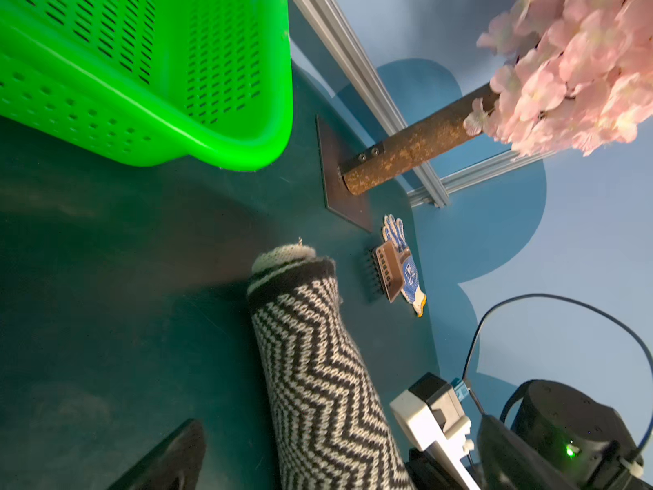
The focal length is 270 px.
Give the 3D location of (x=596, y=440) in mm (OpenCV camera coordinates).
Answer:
(200, 135, 184)

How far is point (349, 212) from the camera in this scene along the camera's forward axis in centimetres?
41.9

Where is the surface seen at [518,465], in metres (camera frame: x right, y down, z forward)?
(0.049, 0.053, 0.065)

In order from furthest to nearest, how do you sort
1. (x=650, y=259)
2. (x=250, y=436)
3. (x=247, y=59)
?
(x=650, y=259) → (x=250, y=436) → (x=247, y=59)

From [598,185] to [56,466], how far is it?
0.868m

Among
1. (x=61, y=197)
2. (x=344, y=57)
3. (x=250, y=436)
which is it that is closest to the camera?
(x=61, y=197)

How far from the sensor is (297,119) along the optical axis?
0.362 metres

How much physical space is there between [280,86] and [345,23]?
0.766 ft

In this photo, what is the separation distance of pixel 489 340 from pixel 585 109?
1.696 feet

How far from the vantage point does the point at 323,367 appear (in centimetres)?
17.9

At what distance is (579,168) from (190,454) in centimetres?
82.7

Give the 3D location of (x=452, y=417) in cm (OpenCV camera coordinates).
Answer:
(9.5, 12.1, 19.4)

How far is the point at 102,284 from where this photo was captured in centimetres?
15.9

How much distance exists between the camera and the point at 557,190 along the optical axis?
0.607 metres

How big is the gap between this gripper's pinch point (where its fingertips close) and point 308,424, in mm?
98

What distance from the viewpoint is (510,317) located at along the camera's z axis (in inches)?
23.88

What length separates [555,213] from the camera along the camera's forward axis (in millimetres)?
600

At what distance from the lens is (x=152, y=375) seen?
167 millimetres

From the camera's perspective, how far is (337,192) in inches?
15.75

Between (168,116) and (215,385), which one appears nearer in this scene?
(168,116)

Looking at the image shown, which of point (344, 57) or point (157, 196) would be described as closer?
point (157, 196)

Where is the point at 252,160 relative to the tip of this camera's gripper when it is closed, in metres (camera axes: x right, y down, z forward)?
(-0.043, -0.094, 0.051)

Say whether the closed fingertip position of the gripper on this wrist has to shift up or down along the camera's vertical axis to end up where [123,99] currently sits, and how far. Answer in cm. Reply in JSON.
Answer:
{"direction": "up", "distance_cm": 10.3}

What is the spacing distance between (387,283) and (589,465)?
0.984ft

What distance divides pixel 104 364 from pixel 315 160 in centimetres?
30.0

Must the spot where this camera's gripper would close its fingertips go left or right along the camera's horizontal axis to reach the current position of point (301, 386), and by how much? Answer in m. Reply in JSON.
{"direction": "left", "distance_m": 0.021}

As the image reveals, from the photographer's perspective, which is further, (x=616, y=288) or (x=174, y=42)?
(x=616, y=288)
